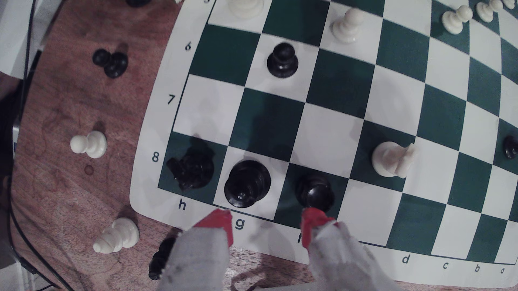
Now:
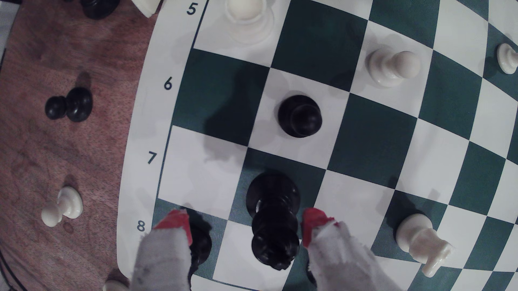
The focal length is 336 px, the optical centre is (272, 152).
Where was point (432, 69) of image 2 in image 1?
[384, 31]
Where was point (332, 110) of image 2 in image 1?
[306, 59]
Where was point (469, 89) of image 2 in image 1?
[419, 45]
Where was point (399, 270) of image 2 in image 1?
[382, 200]
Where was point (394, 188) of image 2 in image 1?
[363, 118]
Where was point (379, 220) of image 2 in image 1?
[354, 146]
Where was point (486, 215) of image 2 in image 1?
[458, 150]
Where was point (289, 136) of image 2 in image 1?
[275, 78]
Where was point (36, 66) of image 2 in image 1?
[81, 40]
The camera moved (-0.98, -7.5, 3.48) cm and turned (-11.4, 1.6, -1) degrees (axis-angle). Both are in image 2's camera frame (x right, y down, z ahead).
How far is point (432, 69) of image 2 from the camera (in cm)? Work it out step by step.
Match in image 1: (384, 31)
Lens distortion: too large to triangulate
Depth by eye ~ 14.2 cm
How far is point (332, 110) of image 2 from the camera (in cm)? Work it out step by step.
Match in image 1: (306, 59)
Lens distortion: small
Without the rotation = (306, 59) rotated by (11.4, -1.6, 1) degrees = (301, -17)
Parallax in y = -17 - 110 = -127 px
Pixels from centre = -17 - 152 = -169 px
Depth = (focal length * move down - pixels from centre * move ahead) / parallax = (336 * (-7.5) - (-169) * 3.48) / (-127) = (-2520 - (-588.12)) / (-127) = -1931.88 / (-127) = 15.2 cm
